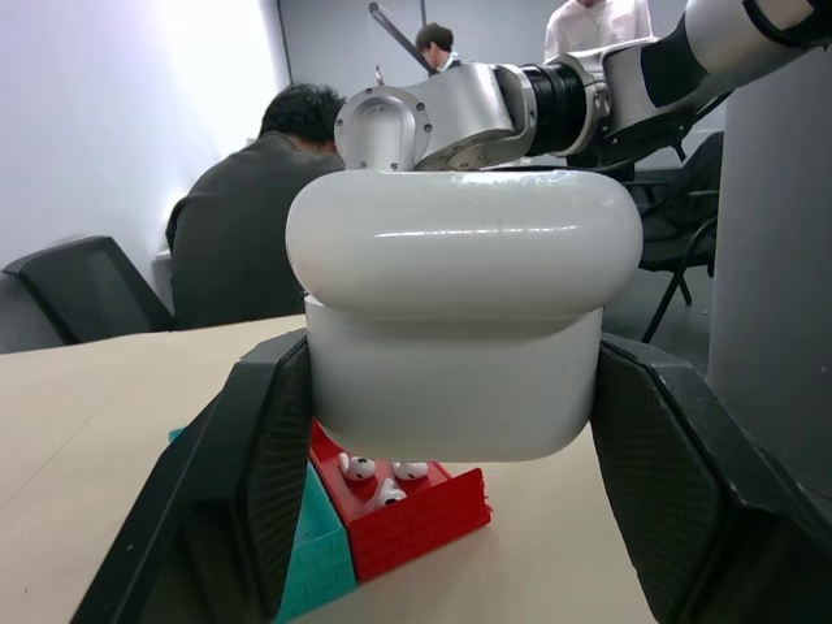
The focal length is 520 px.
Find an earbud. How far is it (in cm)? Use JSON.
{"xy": [356, 468], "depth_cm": 33.3}
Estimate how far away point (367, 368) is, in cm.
8.6
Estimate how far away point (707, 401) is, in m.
0.07
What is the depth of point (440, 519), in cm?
27.2
